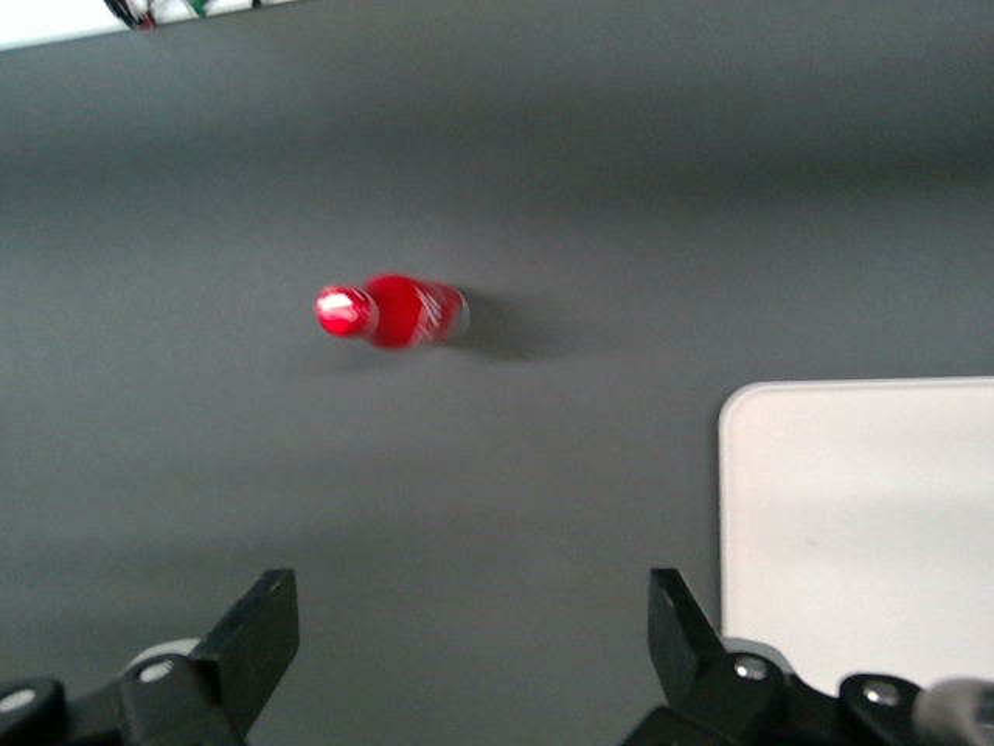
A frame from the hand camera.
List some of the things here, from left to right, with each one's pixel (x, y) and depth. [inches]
1. red bottle: [389, 311], 14.4 in
2. white tray: [858, 516], 18.2 in

